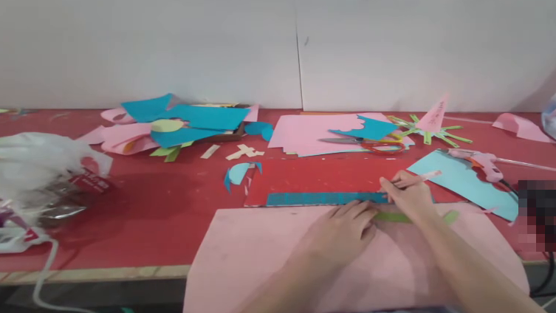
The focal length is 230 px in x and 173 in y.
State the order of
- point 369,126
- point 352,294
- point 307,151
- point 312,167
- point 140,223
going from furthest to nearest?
point 369,126
point 307,151
point 312,167
point 140,223
point 352,294

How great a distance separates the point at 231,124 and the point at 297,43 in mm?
320

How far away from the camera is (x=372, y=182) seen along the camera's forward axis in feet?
1.38

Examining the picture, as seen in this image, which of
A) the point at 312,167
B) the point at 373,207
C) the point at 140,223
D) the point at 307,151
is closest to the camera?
the point at 373,207

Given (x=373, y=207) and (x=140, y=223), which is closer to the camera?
(x=373, y=207)

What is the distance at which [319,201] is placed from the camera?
41.0 centimetres

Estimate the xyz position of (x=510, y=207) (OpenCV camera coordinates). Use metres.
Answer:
(0.414, 0.125, 0.334)

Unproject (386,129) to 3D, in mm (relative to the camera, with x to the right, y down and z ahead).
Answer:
(292, -97, 579)

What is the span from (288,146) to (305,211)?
0.780ft

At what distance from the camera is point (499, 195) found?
1.174 ft

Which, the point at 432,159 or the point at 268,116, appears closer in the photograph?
the point at 432,159

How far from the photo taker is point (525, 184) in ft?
1.10

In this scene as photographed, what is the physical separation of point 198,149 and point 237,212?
0.27 m

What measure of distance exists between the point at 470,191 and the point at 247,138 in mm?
527

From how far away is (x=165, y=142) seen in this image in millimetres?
610

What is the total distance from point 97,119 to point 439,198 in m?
0.94

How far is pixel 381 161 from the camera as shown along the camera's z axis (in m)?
0.48

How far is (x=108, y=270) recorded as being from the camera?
363 millimetres

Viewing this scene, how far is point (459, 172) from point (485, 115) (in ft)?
1.33

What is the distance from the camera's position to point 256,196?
44.4 centimetres

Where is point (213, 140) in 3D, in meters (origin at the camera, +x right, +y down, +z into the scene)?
(-0.150, -0.053, 0.628)

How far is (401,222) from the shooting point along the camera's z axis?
34.4cm

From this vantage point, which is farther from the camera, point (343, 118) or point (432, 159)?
point (343, 118)
